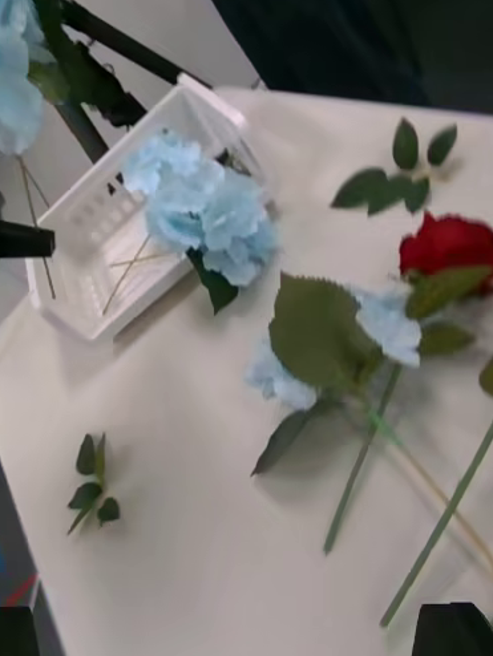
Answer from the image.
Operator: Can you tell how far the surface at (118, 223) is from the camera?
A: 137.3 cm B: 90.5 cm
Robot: B
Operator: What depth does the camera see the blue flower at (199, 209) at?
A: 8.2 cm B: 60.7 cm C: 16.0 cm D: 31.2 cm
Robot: B
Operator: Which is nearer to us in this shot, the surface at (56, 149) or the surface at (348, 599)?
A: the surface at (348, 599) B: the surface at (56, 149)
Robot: A
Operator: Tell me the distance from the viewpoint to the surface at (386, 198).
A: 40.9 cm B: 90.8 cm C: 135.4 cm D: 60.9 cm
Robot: D
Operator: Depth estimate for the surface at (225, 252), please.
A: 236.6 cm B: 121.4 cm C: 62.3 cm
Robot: C
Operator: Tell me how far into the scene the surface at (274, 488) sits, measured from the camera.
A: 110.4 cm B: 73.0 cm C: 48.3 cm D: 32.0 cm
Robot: C
